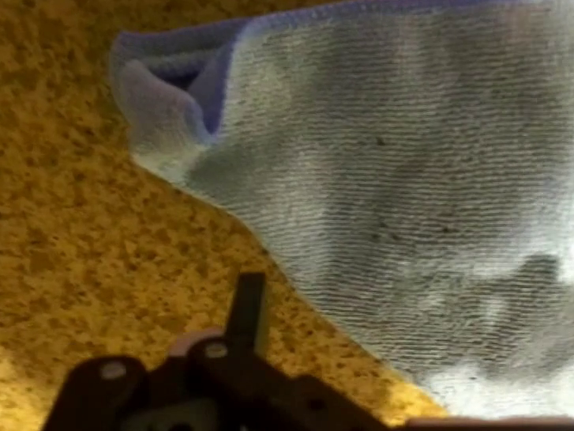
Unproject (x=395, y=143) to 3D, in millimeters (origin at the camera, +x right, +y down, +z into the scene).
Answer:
(35, -23, 186)

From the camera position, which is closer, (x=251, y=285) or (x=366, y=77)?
(x=251, y=285)

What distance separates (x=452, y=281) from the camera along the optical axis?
194 millimetres

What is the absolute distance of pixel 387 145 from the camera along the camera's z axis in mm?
188

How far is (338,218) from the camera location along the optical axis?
0.670 feet

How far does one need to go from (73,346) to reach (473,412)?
0.581ft

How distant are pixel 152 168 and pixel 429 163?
9.2cm

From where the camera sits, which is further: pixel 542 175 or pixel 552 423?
pixel 542 175

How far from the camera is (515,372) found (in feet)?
0.670

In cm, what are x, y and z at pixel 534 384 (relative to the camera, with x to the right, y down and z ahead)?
(9.1, 6.2, 20.7)

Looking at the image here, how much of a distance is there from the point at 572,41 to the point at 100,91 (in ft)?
0.551

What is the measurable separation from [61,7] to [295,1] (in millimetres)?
88

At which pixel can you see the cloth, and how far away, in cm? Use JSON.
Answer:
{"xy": [402, 151], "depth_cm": 18.6}

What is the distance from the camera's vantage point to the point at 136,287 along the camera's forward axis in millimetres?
255

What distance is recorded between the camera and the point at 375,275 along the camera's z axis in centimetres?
20.2

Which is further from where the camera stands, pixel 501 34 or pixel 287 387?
pixel 501 34

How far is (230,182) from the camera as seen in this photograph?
202 mm

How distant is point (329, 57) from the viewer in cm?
19.0
